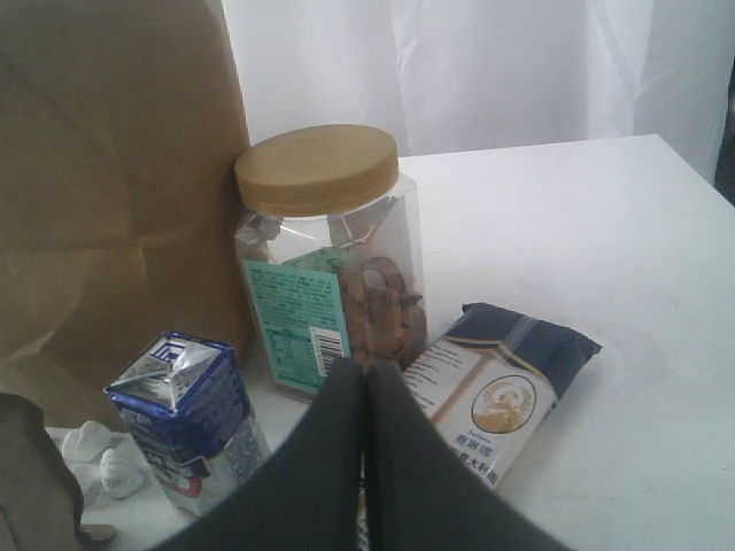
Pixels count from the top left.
Is the blue-white carton at column 183, row 420's pixel x-coordinate greater than half the image width?
Answer:
no
To make the dark noodle packet at column 498, row 383 bump the gold-lidded jar at column 326, row 260 by a sideways shove, should the shove go leftward or rightward, as the camera sees it?
Answer:
leftward
Reading across the image the way English is read, which one comes later, the dark noodle packet at column 498, row 383 or the gold-lidded jar at column 326, row 260?
Answer:
the dark noodle packet
Would the dark noodle packet at column 498, row 383 have a bigger row number than the gold-lidded jar at column 326, row 260 in an image array where row 0 is the top?
Answer:
yes
